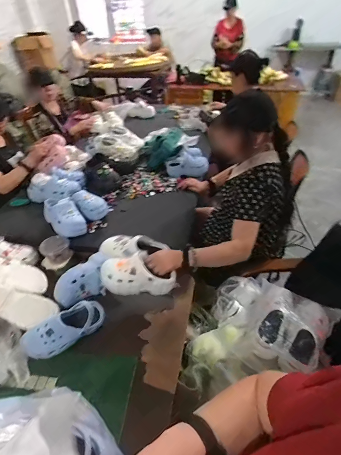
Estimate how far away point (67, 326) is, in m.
0.863
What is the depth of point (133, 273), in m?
0.884
